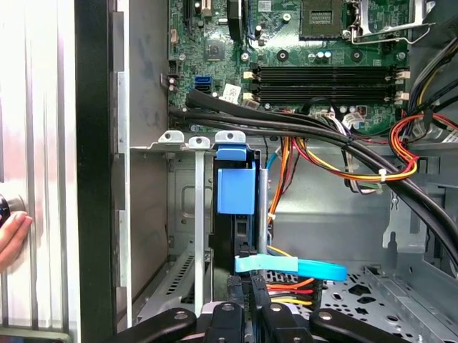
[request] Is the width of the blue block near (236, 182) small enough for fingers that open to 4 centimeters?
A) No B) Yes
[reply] B
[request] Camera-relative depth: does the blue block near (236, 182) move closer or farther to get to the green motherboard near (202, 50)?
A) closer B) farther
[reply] B
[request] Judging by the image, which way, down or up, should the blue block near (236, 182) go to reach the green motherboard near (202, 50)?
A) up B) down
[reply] A
